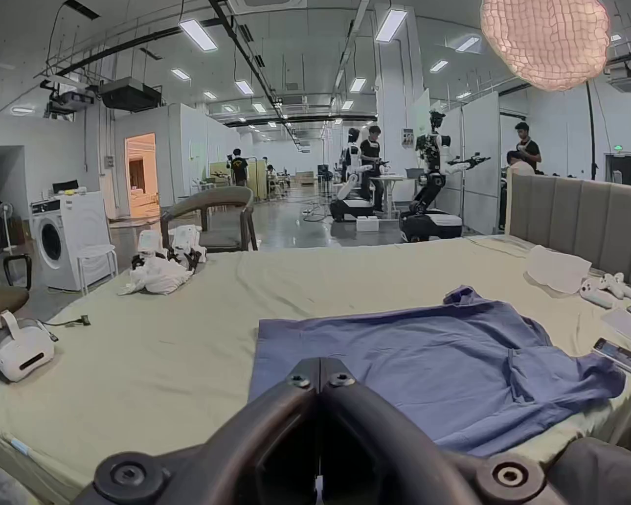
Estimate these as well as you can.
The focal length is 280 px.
I'm wondering how far the spot at pixel (146, 240) is from the spot at pixel (176, 150). [centimeters] Roughly is fine.
Answer:
~666 cm
I'm wondering how far the spot at pixel (160, 106) is from the spot at pixel (462, 372). [centimeters] Roughly is fine.
Answer:
~839 cm
I'm wondering how far the spot at pixel (227, 60) is from the spot at pixel (523, 242). [centimeters] Roughly is fine.
Answer:
~819 cm
Depth reading at the spot at pixel (146, 240), in centimeters? Roughly is fine.
Answer:
~107 cm
Estimate depth: the spot at pixel (462, 372). [centimeters] Roughly is fine.
Answer:
~44 cm
Looking at this photo, is the spot at pixel (474, 209) farther from the camera than the spot at pixel (523, 242)? Reply YES or NO.
Answer:
YES
Give me the range from the camera to the spot at pixel (227, 60). [centimeters] Roughly is fine.
Answer:
~629 cm
Depth of the spot at pixel (176, 150) from the viewer, in centimeters? Roughly is fine.
Answer:
~644 cm
